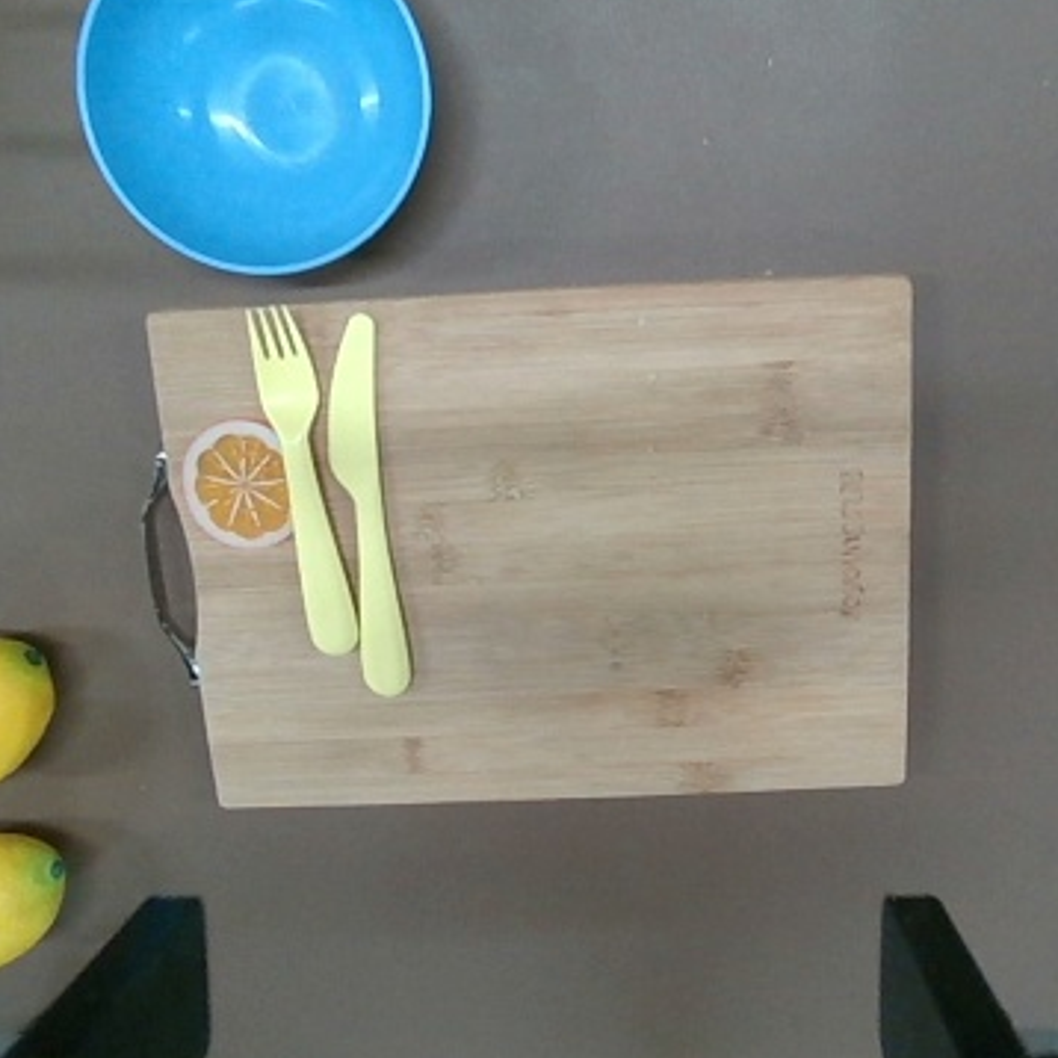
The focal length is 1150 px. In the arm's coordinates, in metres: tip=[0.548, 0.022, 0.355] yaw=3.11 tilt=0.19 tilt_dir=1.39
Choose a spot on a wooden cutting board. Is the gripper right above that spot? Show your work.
Wooden cutting board: pixel (651, 483)
Going straight down, the gripper lands at: (615, 415)
Gap right in the image ≈ 0.015 m
Gap up in the image ≈ -0.031 m
Image right, in the arm's axes = (cos(yaw), sin(yaw)) = (cos(3.11), sin(3.11)) = (-1.000, 0.032)
Image up, in the arm's axes = (-sin(yaw), cos(yaw)) = (-0.032, -1.000)
Move = gap right · image right + gap up · image up = 0.015 · (-1.000, 0.032) + (-0.031) · (-0.032, -1.000) = (-0.014, 0.031) m
Target = tip + move = (0.548, 0.022) + (-0.014, 0.031) = (0.534, 0.053) m
Distance to move = √((-0.014)² + 0.031²) = 0.034 m
Lined up (within 0.02 m)? 0.034 ≥ 0.02, so no
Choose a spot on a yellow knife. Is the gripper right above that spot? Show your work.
Yellow knife: pixel (356, 370)
Going straight down, the gripper lands at: (615, 415)
Gap right in the image ≈ -0.112 m
Gap up in the image ≈ 0.022 m
Image right, in the arm's axes = (cos(yaw), sin(yaw)) = (cos(3.11), sin(3.11)) = (-1.000, 0.032)
Image up, in the arm's axes = (-sin(yaw), cos(yaw)) = (-0.032, -1.000)
Move = gap right · image right + gap up · image up = -0.112 · (-1.000, 0.032) + 0.022 · (-0.032, -1.000) = (0.111, -0.026) m
Target = tip + move = (0.548, 0.022) + (0.111, -0.026) = (0.659, -0.004) m
Distance to move = √(0.111² + (-0.026)²) = 0.114 m
Lined up (within 0.02 m)? 0.114 ≥ 0.02, so no
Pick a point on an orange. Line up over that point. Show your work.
Orange: pixel (231, 468)
Going straight down, the gripper lands at: (615, 415)
Gap right in the image ≈ -0.170 m
Gap up in the image ≈ -0.019 m
Image right, in the arm's axes = (cos(yaw), sin(yaw)) = (cos(3.11), sin(3.11)) = (-1.000, 0.032)
Image up, in the arm's axes = (-sin(yaw), cos(yaw)) = (-0.032, -1.000)
Move = gap right · image right + gap up · image up = -0.170 · (-1.000, 0.032) + (-0.019) · (-0.032, -1.000) = (0.171, 0.014) m
Target = tip + move = (0.548, 0.022) + (0.171, 0.014) = (0.719, 0.036) m
Distance to move = √(0.171² + 0.014²) = 0.172 m
Lined up already (within 0.02 m)? 0.172 ≥ 0.02, so no
